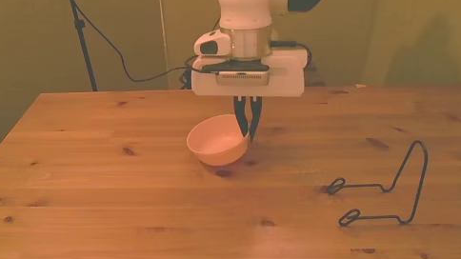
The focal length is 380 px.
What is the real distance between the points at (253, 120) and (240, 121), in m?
0.03
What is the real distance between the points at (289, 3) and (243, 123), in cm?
22.6
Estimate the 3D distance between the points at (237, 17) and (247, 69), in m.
0.10
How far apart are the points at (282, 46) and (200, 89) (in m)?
0.16
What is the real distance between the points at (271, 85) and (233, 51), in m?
0.09
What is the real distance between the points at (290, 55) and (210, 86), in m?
0.15
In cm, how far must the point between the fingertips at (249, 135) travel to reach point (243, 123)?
3.5
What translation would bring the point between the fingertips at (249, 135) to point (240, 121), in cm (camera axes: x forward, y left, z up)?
-2.2, 1.8, 2.8
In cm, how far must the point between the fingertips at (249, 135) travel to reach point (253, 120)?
4.2
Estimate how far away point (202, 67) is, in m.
0.66
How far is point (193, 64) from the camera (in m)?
0.66
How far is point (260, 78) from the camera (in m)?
0.65
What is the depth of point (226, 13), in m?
0.60
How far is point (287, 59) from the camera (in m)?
0.62
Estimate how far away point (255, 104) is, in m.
0.68
